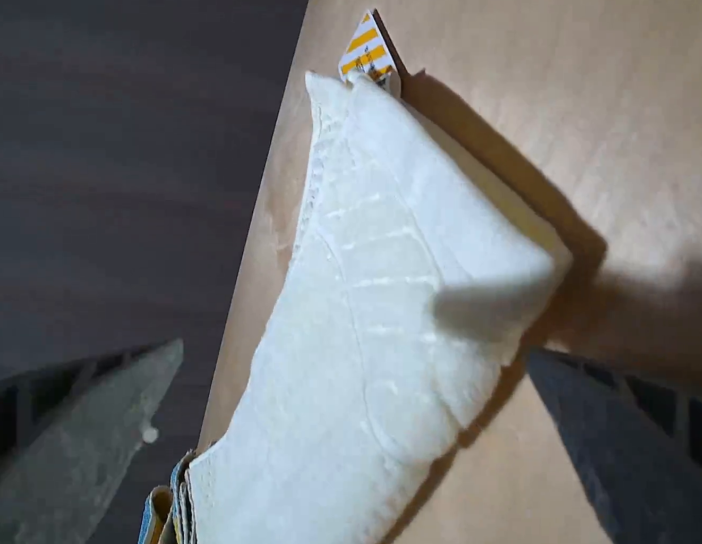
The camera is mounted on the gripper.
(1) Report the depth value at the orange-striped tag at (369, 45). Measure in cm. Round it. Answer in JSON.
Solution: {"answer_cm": 26}
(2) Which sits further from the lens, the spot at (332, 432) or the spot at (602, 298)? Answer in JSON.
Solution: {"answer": "spot at (332, 432)"}
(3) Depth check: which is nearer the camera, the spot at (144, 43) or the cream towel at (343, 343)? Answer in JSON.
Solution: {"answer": "cream towel at (343, 343)"}
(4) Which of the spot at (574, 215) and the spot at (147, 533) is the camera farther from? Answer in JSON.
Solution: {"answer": "spot at (147, 533)"}
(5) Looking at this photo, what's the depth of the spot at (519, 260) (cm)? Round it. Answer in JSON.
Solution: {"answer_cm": 13}
